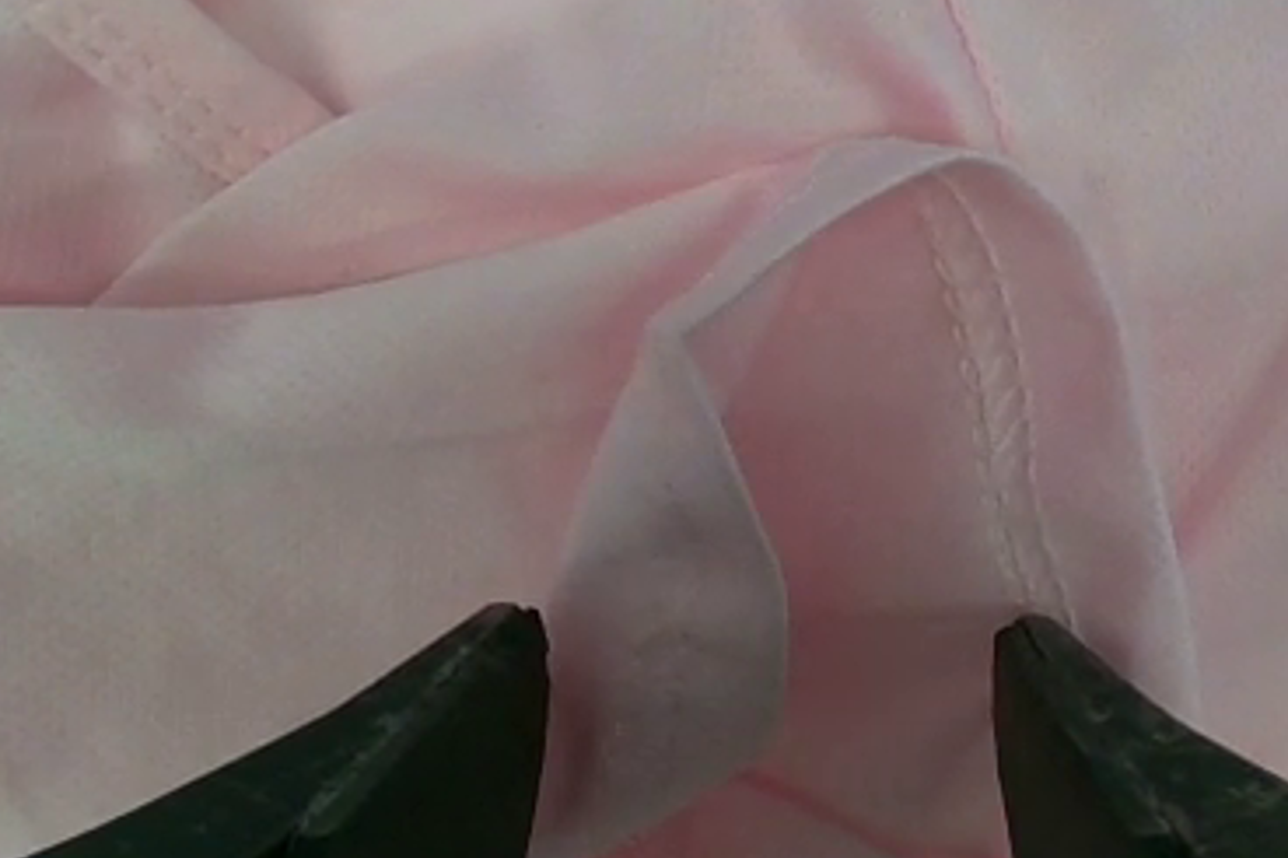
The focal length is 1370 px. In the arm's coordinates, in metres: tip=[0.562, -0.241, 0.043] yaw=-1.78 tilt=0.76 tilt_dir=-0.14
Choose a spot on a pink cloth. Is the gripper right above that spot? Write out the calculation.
Pink cloth: pixel (1226, 141)
Spot straight below the gripper: (768, 624)
Gap right in the picture ~ 0.046 m
Gap up in the picture ~ 0.051 m
Picture right, in the arm's axes = (cos(yaw), sin(yaw)) = (cos(-1.78), sin(-1.78)) = (-0.208, -0.978)
Picture up, in the arm's axes = (-sin(yaw), cos(yaw)) = (0.978, -0.208)
Move = gap right * picture right + gap up * picture up = 0.046 * (-0.208, -0.978) + 0.051 * (0.978, -0.208) = (0.040, -0.056) m
Target = tip + move = (0.562, -0.241) + (0.040, -0.056) = (0.602, -0.297) m
Length of the move = sqrt(0.040**2 + (-0.056)**2) = 0.069 m
Lined up (within 0.02 m)? 0.069 >= 0.02, so no
